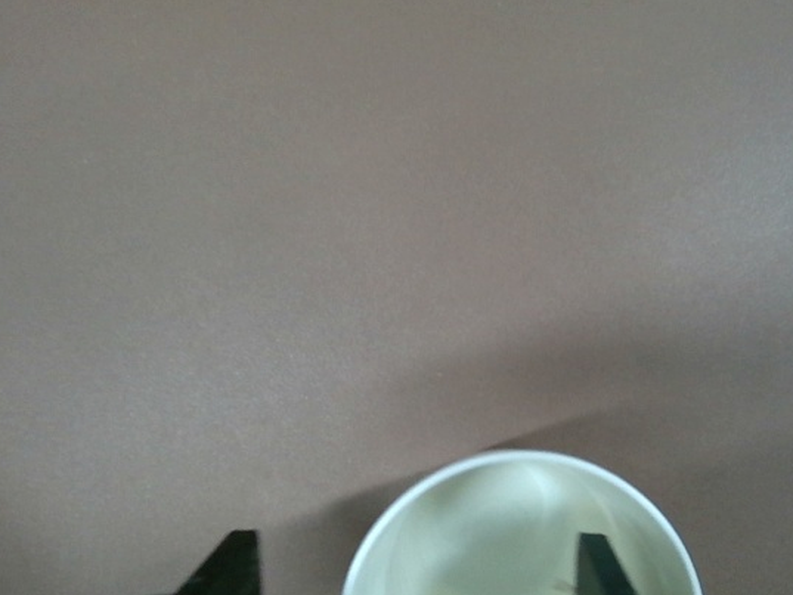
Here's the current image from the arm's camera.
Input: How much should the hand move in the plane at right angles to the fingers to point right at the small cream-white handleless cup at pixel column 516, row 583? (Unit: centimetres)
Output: Roughly 3.2 cm to the right and 2.1 cm down.
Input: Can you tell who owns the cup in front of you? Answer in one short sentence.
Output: No, I can't tell from the photo who owns it.
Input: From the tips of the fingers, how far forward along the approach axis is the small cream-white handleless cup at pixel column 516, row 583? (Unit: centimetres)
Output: 3.3 cm ahead.
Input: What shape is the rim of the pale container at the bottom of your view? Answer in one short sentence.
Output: The visible part of its rim is round.
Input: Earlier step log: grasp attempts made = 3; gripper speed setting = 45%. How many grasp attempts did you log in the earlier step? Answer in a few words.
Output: 3 grasp attempts
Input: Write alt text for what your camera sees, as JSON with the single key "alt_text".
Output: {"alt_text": "A pale cup, partly cut off by the bottom edge, on a plain brownish-grey surface, with two dark gripper tips in view."}
